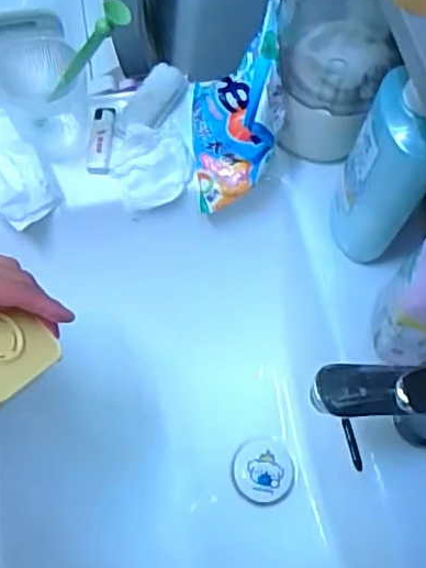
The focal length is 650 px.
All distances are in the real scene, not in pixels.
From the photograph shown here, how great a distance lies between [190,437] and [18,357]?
30.1cm

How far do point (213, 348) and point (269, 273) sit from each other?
0.10 m

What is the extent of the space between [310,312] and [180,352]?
0.15 meters

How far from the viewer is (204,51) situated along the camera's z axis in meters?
1.00

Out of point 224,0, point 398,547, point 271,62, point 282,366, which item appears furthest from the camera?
point 224,0

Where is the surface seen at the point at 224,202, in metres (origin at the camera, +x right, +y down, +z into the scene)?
(0.012, -0.083, 0.661)

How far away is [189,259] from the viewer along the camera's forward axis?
697mm

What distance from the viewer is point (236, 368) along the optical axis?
711 mm

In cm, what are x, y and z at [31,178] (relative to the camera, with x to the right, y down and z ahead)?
(-17.7, -10.3, 62.8)

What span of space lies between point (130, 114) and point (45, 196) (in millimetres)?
119

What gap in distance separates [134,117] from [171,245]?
5.46 inches

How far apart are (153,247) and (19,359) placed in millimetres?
270

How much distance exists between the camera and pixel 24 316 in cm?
47.2

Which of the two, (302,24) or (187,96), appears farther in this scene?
(187,96)

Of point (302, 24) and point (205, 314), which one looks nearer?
point (302, 24)

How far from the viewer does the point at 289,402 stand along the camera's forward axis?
0.71m

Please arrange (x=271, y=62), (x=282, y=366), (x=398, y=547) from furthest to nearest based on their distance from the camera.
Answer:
(x=282, y=366) → (x=398, y=547) → (x=271, y=62)

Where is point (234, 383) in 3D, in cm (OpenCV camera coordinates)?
(2.3, 10.9, 71.1)

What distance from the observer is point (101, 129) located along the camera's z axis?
0.69 m

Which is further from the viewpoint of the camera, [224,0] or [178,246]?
[224,0]

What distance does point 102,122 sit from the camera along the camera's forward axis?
2.270ft

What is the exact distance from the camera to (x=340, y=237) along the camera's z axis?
66.4 cm

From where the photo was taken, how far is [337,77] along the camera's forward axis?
574mm
